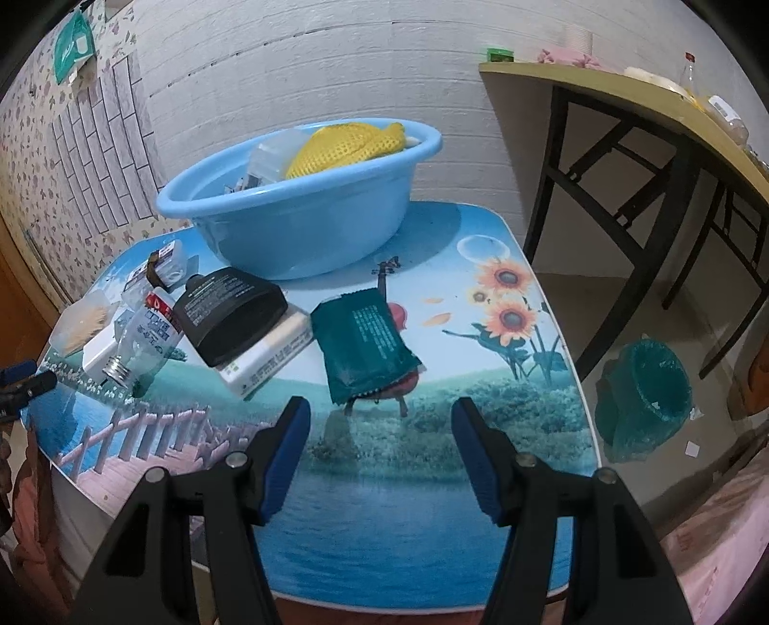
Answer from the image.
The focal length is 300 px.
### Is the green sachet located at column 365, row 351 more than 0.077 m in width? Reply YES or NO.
NO

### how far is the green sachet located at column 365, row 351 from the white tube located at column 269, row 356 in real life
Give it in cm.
~5.6 cm

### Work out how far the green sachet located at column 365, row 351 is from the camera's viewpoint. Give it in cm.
About 16.7 cm.

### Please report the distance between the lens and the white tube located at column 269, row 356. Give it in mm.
I'd say 160 mm.

